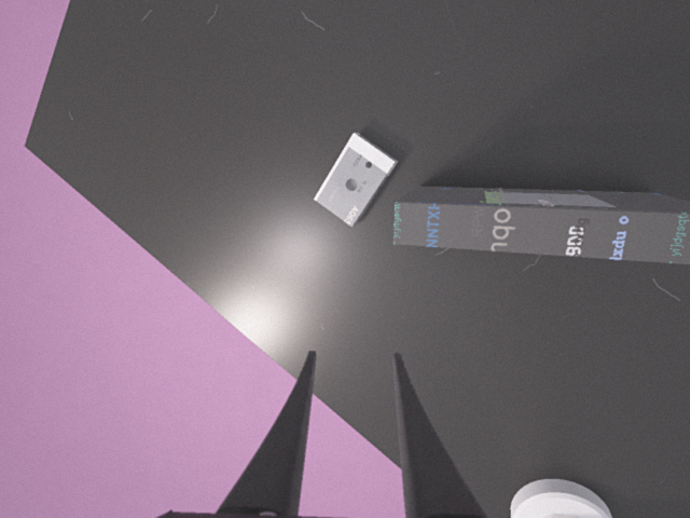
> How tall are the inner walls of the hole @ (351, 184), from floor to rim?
0.6 cm
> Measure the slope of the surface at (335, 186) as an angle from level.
0 degrees
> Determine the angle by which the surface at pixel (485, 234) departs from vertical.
90 degrees
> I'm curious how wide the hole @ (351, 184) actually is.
1.1 cm
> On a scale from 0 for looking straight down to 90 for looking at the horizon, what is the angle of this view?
23 degrees
